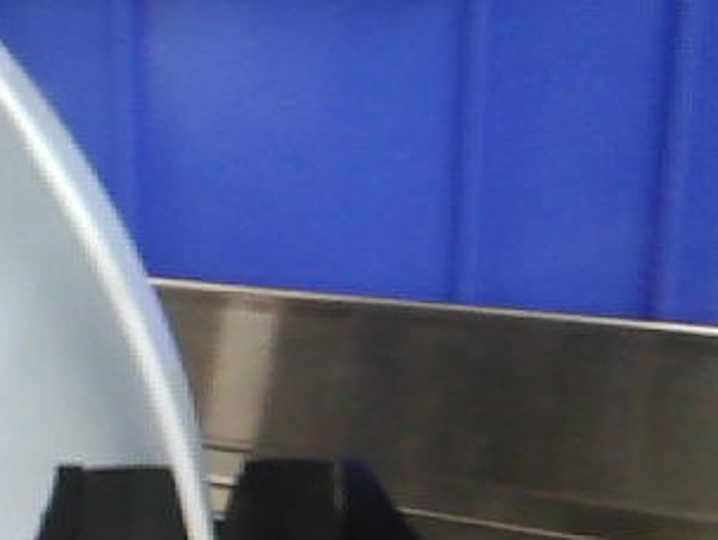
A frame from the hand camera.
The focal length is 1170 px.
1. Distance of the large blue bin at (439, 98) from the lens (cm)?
Approx. 40.6 centimeters
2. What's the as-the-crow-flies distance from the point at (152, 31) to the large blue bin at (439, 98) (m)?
Approx. 0.119 meters
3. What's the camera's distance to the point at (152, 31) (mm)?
Approx. 447 millimeters
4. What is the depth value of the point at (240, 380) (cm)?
Approx. 47.9 centimeters
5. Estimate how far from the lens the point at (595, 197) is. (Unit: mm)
Approx. 405 millimeters
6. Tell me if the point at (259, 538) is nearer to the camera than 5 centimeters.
No
